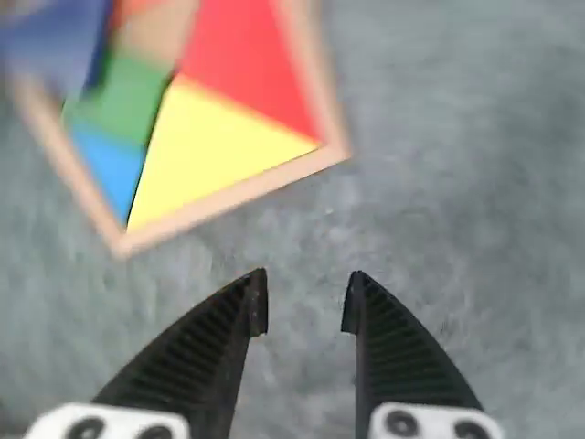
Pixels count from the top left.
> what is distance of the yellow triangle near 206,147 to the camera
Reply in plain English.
It's 18.9 cm away.
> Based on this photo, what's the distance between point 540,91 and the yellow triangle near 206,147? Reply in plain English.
approx 16.9 cm
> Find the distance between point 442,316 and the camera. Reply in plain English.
24.8 cm or so.
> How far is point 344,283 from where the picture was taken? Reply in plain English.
That's 23.5 cm.
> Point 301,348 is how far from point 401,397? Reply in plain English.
~17.3 cm
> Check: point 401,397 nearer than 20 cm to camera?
Yes.
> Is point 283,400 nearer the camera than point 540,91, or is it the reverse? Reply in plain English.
Point 540,91 is nearer the lens.
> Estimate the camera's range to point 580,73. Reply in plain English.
It's about 20.7 cm away.
